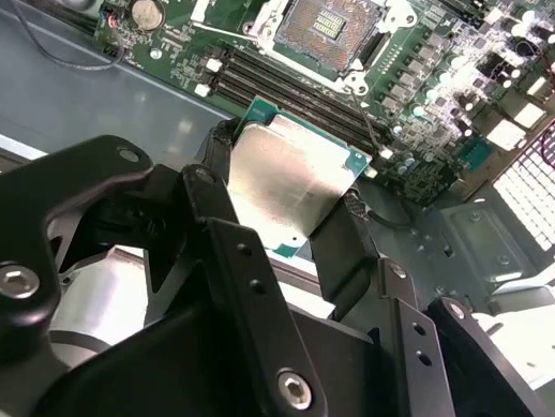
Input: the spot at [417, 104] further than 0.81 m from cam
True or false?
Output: False
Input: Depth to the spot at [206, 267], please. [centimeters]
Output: 8.8 cm
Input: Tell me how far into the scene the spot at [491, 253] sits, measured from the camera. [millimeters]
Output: 281 mm
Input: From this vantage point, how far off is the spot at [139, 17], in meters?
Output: 0.279 m
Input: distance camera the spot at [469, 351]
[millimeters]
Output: 105 mm
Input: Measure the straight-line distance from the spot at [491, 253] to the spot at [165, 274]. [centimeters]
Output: 24.1 cm
